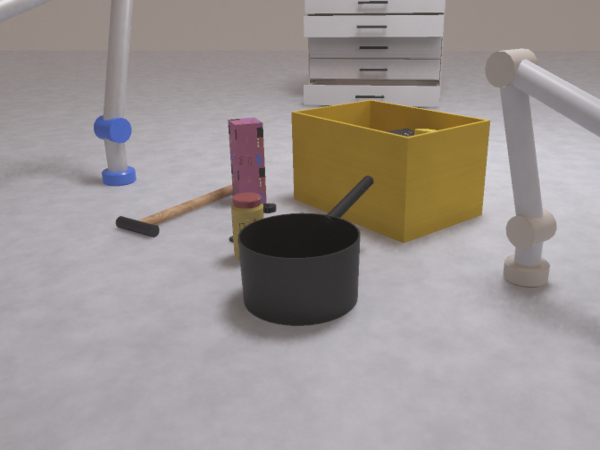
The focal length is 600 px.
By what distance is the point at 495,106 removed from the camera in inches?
105.26

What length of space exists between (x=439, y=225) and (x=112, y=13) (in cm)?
100.0

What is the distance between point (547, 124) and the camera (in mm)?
2288

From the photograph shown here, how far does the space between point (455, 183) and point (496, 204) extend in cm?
21.4

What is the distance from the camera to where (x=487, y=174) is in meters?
1.669

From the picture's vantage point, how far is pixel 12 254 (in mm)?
1217

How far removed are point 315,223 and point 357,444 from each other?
0.465 metres

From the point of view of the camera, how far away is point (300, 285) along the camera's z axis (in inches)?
35.33

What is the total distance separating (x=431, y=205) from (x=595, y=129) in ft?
1.442

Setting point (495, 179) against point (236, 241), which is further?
point (495, 179)

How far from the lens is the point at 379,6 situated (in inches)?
103.53

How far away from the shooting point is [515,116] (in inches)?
38.24

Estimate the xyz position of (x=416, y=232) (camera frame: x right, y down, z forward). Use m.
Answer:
(0.244, 0.016, 1.236)

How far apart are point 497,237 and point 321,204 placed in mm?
413

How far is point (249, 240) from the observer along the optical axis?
102.4 cm

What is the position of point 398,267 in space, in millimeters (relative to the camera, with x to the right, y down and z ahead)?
(186, 80, 1112)

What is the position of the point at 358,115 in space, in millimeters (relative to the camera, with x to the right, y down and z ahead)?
(153, -286, 1552)

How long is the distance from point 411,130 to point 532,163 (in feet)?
1.583

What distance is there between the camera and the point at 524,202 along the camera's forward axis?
0.994 meters
